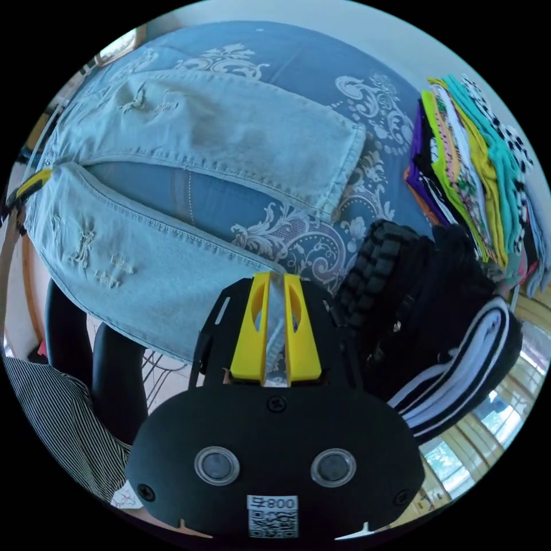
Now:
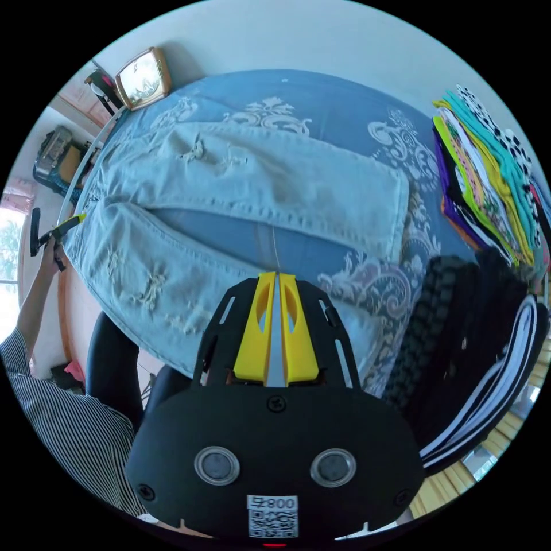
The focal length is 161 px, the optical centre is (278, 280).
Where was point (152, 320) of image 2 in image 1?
[86, 278]
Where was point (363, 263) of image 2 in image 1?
[288, 216]
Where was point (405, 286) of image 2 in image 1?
[339, 249]
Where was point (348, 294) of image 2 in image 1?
[266, 249]
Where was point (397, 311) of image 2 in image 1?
[325, 275]
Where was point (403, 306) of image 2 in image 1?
[333, 270]
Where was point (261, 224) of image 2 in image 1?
[178, 170]
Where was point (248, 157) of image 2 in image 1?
[179, 101]
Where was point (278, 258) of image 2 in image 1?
[191, 207]
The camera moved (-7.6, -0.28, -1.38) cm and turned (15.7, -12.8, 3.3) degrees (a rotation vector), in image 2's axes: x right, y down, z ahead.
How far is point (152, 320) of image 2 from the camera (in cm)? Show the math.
Same point in image 1: (86, 278)
Lens distortion: too large to triangulate
Depth ≈ 25.3 cm
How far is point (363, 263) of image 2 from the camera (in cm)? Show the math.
Same point in image 1: (288, 216)
Lens distortion: too large to triangulate
Depth ≈ 23.4 cm
